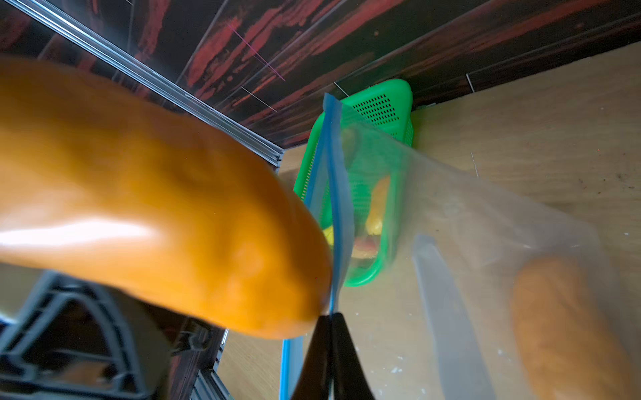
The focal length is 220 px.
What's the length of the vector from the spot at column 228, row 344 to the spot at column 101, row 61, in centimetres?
79.8 centimetres
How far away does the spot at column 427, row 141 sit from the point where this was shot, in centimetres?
44.6 centimetres
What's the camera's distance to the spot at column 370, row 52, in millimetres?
396 millimetres
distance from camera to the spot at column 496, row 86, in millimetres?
391 millimetres
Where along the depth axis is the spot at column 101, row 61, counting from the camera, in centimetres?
57.6 centimetres
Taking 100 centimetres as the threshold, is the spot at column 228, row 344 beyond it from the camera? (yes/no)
no
